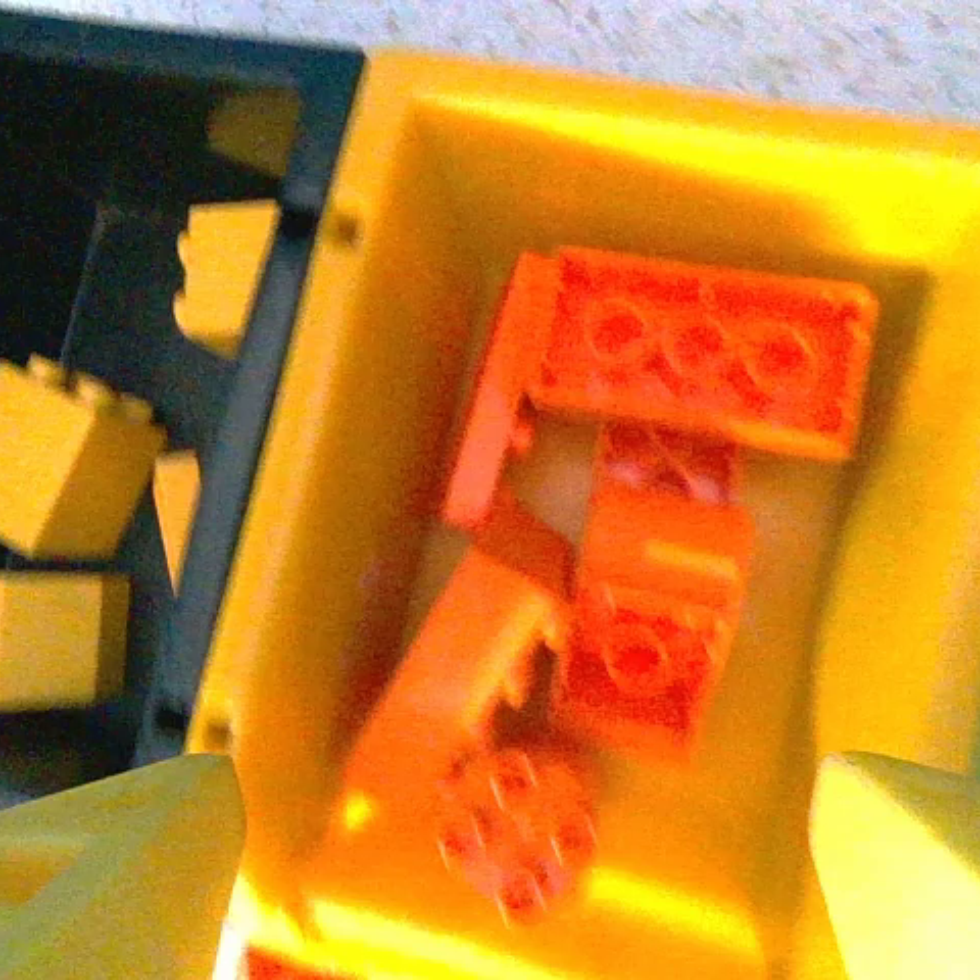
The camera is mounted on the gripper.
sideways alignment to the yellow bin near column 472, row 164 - left 10 mm
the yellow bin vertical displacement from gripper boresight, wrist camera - up 62 mm
